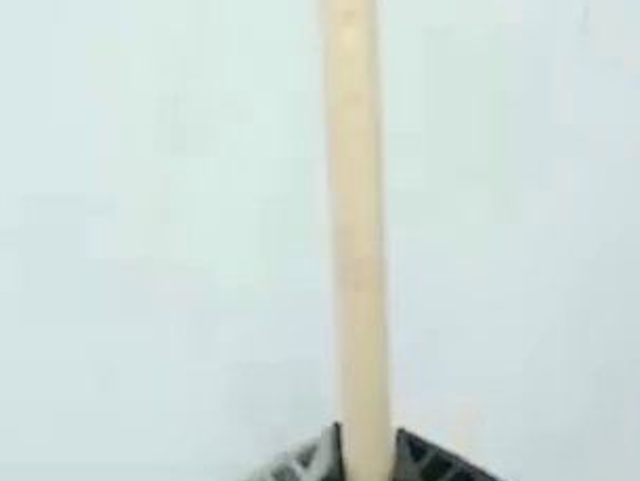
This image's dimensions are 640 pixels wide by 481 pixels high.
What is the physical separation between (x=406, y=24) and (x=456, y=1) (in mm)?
22

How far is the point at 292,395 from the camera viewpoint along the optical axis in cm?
49.4

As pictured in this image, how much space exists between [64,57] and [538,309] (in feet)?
0.818

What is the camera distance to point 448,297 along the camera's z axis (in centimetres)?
47.2

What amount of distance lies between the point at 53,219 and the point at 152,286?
5.4 cm

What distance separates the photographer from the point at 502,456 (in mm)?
524

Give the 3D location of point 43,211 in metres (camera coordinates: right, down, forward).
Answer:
(-0.118, -0.012, 0.433)

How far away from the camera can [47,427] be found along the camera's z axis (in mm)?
486

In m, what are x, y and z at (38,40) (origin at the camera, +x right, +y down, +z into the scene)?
(-0.106, -0.076, 0.388)

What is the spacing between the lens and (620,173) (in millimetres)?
431

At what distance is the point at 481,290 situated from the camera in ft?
1.544

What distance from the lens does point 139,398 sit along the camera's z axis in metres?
0.484

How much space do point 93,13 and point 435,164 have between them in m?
0.153

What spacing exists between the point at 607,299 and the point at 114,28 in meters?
0.262

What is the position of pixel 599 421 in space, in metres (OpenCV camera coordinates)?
(0.153, 0.099, 0.510)

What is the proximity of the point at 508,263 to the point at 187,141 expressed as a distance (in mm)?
163

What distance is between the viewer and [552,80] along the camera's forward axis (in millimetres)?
406

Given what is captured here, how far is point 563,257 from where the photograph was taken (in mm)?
458
